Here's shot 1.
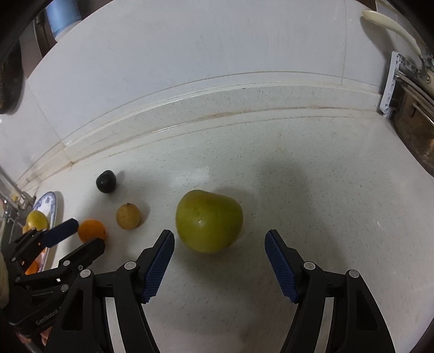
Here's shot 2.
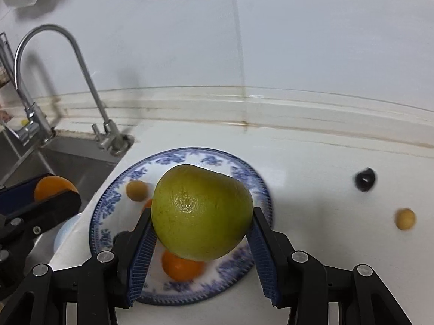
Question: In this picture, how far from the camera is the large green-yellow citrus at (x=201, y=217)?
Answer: Approx. 89 millimetres.

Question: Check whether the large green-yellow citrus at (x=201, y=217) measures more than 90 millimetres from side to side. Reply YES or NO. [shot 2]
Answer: NO.

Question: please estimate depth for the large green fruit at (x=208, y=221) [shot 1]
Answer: Approx. 100 millimetres.

